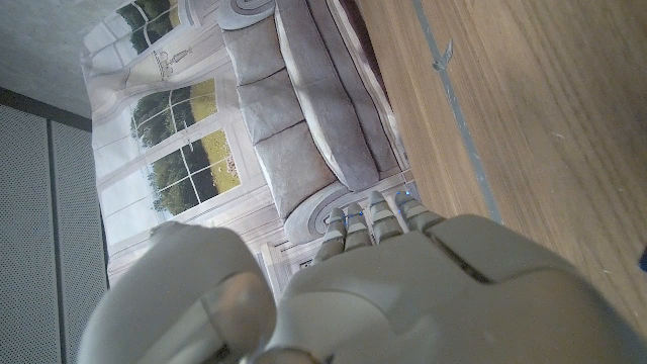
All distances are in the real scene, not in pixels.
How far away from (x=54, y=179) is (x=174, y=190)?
1.019 meters

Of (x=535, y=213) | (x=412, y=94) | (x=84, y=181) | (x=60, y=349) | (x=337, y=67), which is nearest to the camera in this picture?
(x=535, y=213)

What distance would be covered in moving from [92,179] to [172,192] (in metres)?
1.055

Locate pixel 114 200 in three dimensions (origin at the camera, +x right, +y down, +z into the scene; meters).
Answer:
(-0.573, 0.032, 0.632)

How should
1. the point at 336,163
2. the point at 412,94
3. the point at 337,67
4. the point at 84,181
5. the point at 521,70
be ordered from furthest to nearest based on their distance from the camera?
the point at 84,181 → the point at 337,67 → the point at 336,163 → the point at 412,94 → the point at 521,70

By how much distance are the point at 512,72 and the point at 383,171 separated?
1.182 ft

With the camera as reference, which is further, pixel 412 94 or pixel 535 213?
pixel 412 94

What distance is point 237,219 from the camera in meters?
0.572

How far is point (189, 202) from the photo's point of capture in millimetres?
597

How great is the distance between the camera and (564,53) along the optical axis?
12.6 centimetres

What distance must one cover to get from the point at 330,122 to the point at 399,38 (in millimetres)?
223

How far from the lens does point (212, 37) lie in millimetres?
670

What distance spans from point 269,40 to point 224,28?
5.51 inches

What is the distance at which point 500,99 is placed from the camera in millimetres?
183

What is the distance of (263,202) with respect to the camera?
564 millimetres

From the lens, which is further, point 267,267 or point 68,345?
point 68,345

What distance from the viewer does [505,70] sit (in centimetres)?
17.0

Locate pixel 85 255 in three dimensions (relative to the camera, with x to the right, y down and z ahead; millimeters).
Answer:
(-1128, 299, 1088)

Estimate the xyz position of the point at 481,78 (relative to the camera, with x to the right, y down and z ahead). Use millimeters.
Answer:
(144, -89, 199)

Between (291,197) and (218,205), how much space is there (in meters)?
0.196

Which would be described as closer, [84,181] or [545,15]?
[545,15]

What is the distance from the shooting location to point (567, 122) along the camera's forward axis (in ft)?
0.445

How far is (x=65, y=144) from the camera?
118.6 cm
